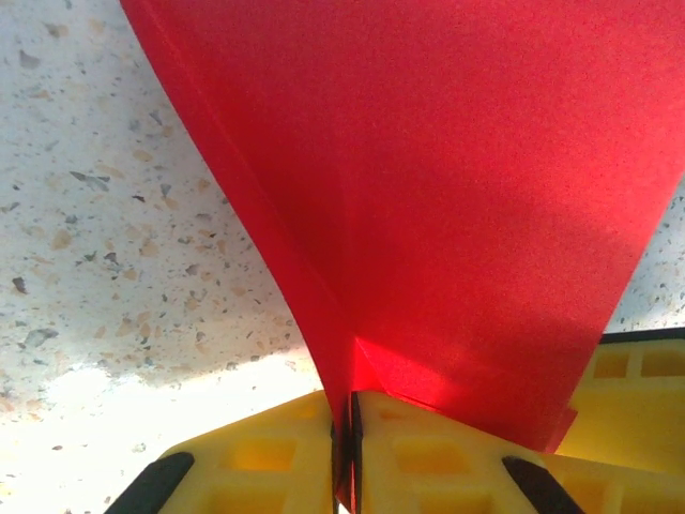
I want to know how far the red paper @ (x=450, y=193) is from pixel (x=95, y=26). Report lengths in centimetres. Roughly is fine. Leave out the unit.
7
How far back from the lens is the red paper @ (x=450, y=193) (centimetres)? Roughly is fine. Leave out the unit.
8
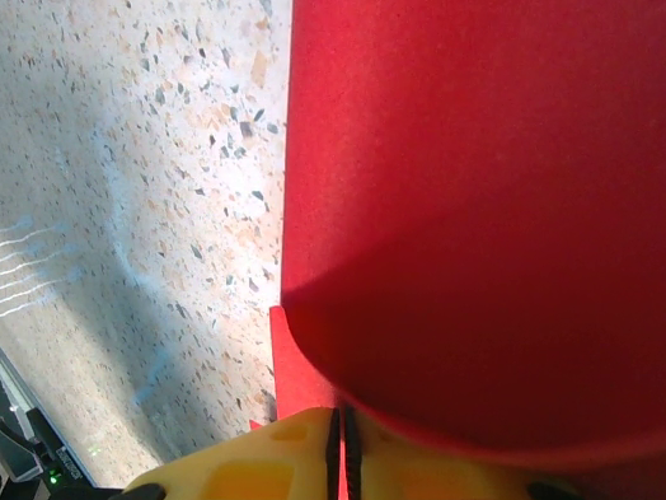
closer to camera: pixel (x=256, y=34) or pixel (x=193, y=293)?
pixel (x=256, y=34)
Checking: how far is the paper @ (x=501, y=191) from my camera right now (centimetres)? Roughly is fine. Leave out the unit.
6
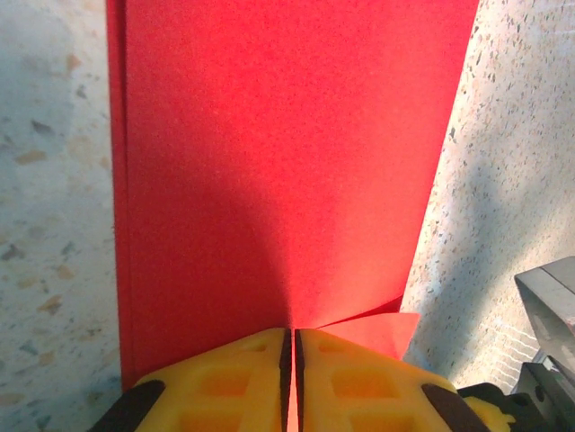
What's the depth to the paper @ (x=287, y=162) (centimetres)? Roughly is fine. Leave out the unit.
8
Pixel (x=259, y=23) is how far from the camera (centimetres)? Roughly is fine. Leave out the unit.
6
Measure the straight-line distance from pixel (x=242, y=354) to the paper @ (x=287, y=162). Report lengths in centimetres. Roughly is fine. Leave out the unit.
4
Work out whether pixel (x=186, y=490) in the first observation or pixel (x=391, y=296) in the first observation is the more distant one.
pixel (x=391, y=296) in the first observation
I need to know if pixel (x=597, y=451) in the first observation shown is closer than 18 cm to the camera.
yes
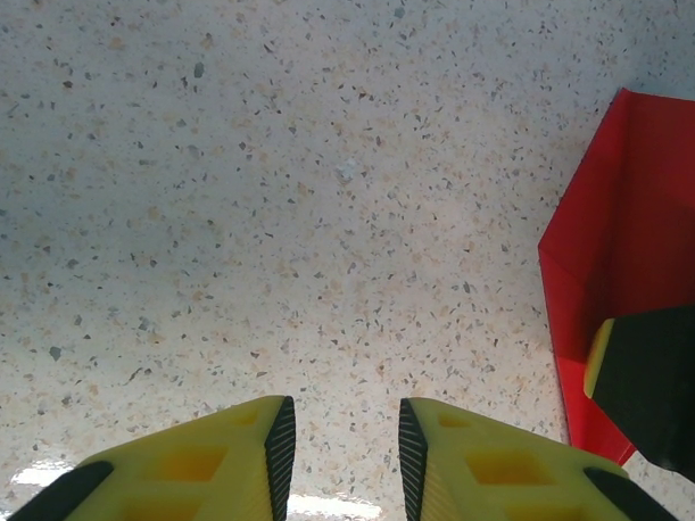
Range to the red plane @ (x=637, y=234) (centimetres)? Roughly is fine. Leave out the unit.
22
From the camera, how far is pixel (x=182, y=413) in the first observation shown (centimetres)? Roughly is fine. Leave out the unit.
10
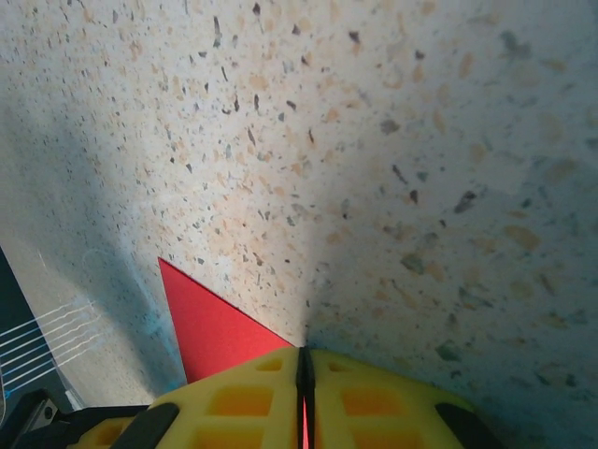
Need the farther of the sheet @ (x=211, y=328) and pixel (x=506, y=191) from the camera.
sheet @ (x=211, y=328)
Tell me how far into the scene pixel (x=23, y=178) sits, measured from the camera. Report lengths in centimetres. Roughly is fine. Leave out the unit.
26
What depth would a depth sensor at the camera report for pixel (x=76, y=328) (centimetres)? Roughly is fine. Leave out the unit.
35
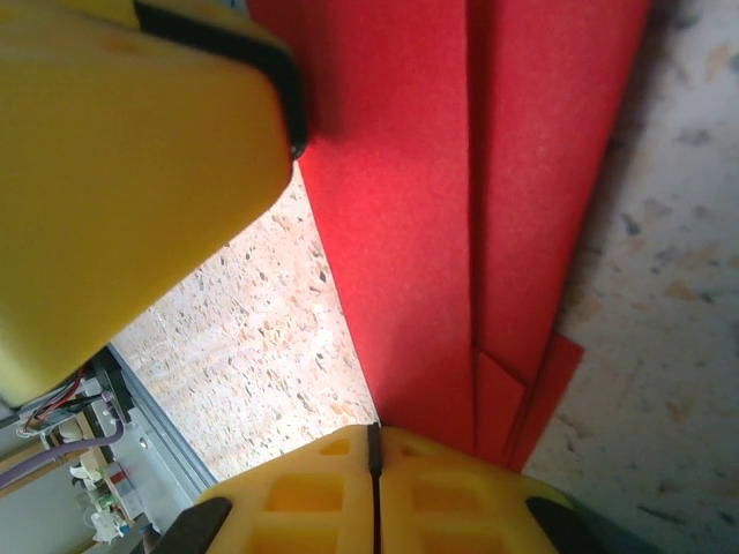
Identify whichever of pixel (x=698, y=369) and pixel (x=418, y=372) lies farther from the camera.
pixel (x=418, y=372)
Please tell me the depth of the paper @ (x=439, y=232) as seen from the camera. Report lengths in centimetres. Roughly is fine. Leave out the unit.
6
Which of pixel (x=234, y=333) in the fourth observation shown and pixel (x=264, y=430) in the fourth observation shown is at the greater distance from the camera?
pixel (x=234, y=333) in the fourth observation shown
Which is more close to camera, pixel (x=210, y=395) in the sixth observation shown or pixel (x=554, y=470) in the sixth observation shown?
pixel (x=554, y=470) in the sixth observation shown
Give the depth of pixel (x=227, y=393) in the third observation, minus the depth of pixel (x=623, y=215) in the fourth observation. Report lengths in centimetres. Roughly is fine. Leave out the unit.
-16
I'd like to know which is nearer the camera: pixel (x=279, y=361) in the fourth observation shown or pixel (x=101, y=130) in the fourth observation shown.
pixel (x=101, y=130) in the fourth observation shown
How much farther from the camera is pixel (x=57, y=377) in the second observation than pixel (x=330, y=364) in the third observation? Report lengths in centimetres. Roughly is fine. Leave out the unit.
26
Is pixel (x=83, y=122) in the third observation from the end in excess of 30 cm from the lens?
no
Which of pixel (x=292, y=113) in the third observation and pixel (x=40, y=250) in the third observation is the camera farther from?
pixel (x=292, y=113) in the third observation
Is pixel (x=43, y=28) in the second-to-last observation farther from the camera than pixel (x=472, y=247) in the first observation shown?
yes
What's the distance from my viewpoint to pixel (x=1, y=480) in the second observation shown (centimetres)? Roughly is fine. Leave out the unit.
17
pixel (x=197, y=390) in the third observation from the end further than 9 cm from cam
yes
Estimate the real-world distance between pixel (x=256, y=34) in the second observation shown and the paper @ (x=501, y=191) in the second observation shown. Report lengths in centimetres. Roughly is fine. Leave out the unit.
4
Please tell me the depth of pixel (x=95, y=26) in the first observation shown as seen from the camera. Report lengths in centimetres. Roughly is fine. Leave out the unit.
8
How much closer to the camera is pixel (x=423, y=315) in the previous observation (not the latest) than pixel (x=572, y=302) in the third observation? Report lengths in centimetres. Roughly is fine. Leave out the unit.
6
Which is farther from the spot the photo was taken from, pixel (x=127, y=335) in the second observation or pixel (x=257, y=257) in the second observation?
pixel (x=127, y=335) in the second observation
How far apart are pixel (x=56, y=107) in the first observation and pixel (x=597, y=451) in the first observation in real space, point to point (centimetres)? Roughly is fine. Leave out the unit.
14
